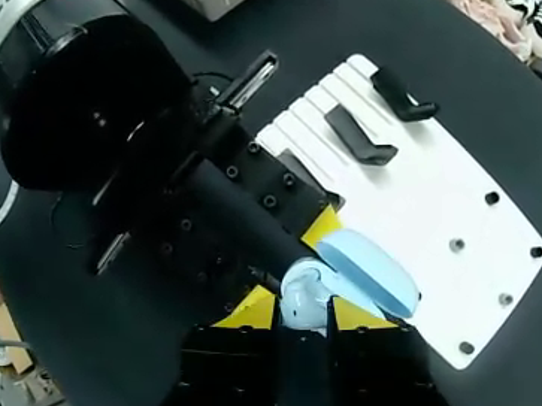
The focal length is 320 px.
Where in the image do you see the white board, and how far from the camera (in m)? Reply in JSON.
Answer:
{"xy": [448, 209], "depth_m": 0.253}

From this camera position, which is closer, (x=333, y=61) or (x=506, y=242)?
(x=506, y=242)

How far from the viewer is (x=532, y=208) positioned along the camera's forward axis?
0.814 ft

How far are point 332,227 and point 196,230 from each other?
5.8 centimetres

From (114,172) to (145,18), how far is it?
13.08 inches

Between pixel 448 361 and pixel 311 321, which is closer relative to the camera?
pixel 311 321

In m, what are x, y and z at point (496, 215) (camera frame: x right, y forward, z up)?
(0.214, 0.245, -0.016)

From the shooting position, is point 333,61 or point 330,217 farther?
point 333,61

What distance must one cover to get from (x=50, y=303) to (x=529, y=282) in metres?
0.522

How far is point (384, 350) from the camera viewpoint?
8.0 centimetres

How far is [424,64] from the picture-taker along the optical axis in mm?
288

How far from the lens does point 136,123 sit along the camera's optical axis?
116 mm

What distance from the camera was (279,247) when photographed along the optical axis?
0.894 feet

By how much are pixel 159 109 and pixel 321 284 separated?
9.4cm

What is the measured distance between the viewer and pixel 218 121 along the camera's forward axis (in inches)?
4.95

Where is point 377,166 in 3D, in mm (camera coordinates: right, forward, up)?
(94, 268, 32)

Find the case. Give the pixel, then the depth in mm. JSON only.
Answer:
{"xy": [302, 288], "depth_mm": 110}

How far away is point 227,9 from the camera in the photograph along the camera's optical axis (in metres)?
0.324

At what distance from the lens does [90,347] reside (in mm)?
279
